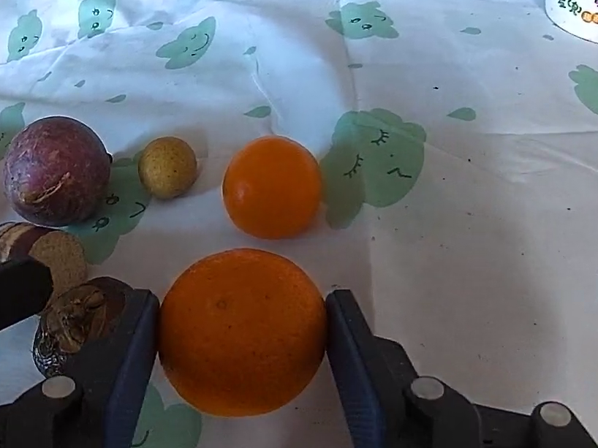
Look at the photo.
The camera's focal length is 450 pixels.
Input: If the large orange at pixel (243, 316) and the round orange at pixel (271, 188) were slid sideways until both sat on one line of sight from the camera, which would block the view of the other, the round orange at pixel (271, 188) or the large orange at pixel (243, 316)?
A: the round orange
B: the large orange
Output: B
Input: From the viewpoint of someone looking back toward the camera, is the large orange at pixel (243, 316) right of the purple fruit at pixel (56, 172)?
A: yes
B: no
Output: B
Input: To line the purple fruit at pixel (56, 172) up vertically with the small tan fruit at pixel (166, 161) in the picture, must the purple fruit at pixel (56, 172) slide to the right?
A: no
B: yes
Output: B
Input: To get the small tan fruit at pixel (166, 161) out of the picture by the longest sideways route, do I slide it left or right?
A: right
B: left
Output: A
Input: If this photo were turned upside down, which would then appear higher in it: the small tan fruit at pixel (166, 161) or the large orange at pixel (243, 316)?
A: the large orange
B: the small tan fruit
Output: A
